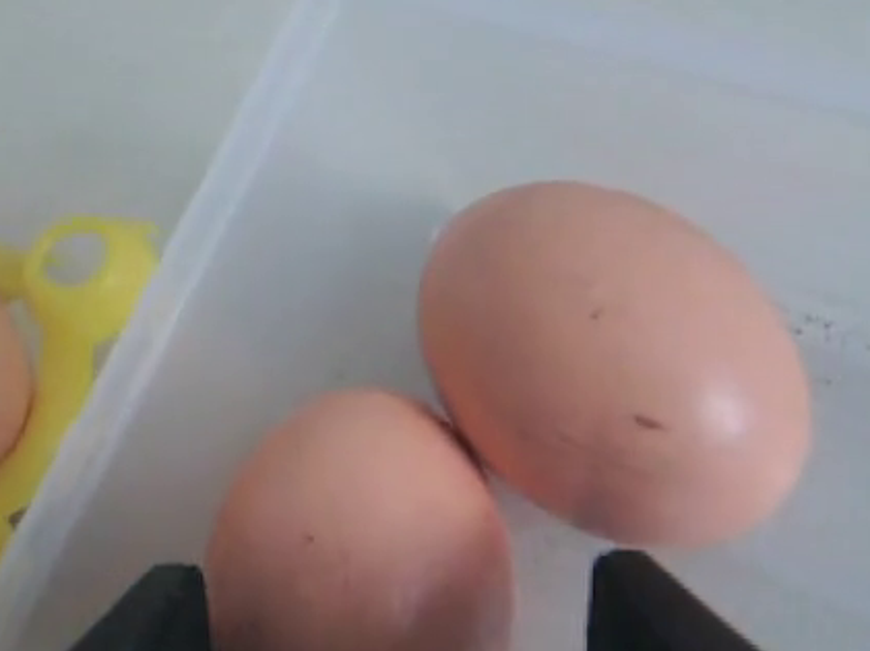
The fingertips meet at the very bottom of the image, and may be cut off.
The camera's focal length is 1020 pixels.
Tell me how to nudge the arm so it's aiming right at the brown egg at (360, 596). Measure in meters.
0.004 metres left, then 0.005 metres up.
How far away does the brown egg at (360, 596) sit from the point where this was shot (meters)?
0.120 metres.
